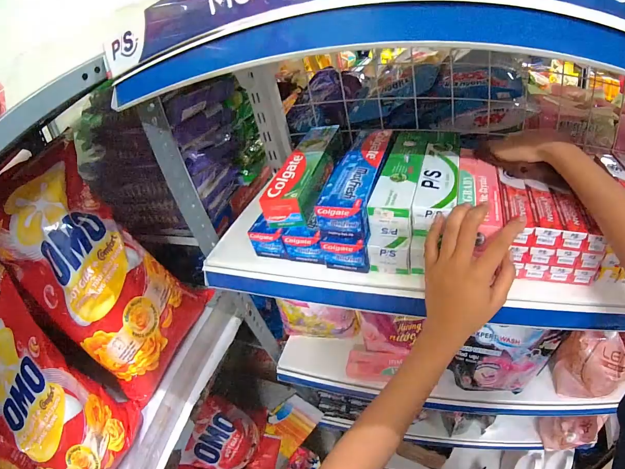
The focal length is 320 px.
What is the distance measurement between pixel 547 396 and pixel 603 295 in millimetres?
326

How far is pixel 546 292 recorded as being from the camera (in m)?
0.277

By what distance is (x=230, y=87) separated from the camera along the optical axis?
20.33 inches

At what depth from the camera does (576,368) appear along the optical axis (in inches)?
14.65

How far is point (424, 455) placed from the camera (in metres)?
0.918

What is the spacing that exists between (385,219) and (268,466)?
782mm

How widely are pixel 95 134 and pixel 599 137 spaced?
3.032 feet

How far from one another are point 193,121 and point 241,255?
0.748ft

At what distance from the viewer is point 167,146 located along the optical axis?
38.7 centimetres

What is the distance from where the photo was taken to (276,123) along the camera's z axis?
0.575 m

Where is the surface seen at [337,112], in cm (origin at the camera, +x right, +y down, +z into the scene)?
(4.3, -23.9, 59.7)

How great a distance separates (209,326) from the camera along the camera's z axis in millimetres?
537

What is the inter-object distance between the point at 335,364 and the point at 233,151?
491 millimetres

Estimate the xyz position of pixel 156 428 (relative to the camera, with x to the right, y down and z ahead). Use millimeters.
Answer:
(-266, 298, 401)

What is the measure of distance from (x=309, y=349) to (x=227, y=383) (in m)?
0.245

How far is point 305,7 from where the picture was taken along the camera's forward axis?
0.603 ft

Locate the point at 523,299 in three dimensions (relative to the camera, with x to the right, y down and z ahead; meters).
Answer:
(0.223, 0.067, 0.282)

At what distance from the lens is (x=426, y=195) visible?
32.9 centimetres
